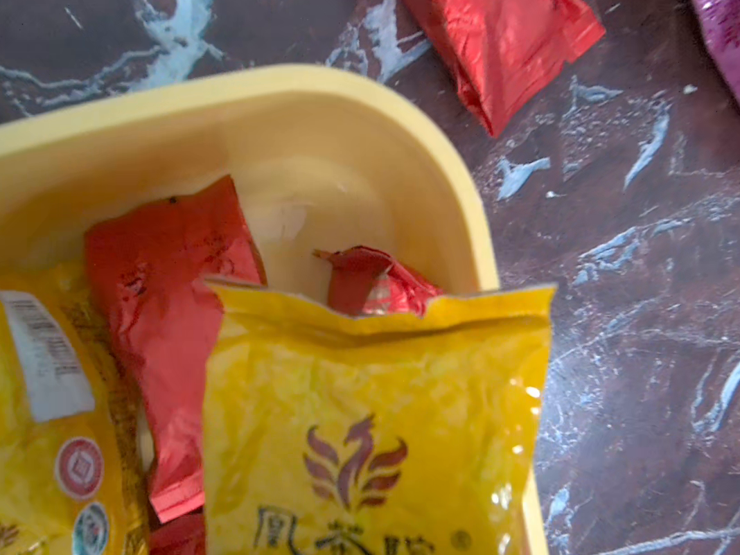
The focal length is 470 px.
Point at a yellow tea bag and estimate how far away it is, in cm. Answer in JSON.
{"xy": [371, 421], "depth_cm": 6.9}
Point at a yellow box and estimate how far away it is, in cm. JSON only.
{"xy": [348, 170], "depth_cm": 17.1}
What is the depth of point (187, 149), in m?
0.136
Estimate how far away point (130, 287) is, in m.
0.151
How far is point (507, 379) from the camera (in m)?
0.068
